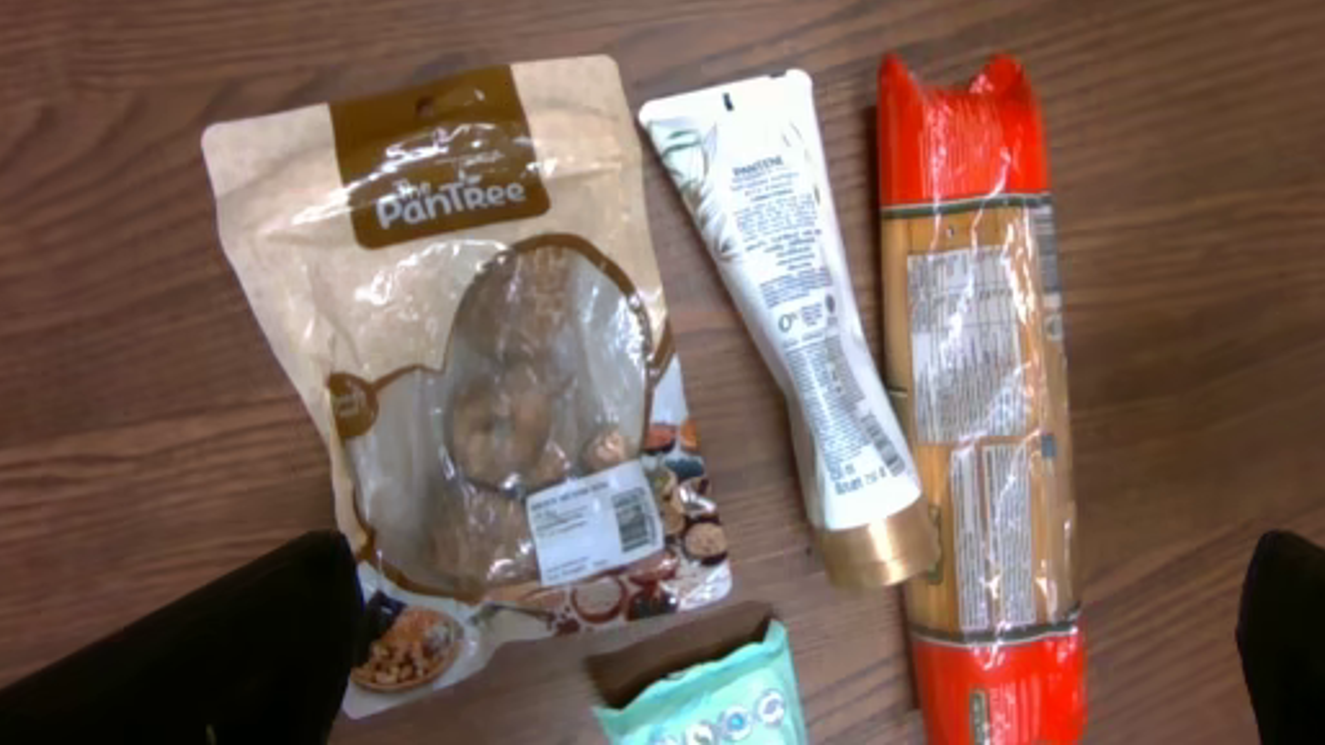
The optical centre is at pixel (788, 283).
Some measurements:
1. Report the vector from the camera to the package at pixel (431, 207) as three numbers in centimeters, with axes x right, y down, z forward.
[-13.2, -2.8, 30.9]
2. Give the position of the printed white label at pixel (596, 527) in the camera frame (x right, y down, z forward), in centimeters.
[-7.4, 9.4, 32.4]
